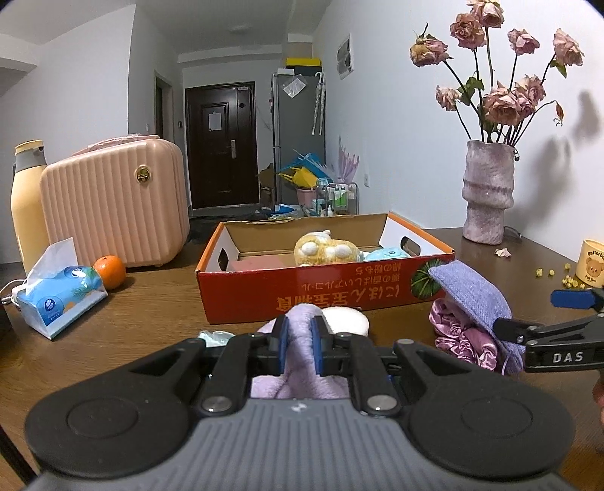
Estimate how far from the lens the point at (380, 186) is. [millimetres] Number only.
1712

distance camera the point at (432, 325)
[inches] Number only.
12.2

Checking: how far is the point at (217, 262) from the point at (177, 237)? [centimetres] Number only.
16.4

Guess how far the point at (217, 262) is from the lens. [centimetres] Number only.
38.4

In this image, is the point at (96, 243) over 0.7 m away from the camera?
No.

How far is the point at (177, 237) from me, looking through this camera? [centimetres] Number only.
49.3

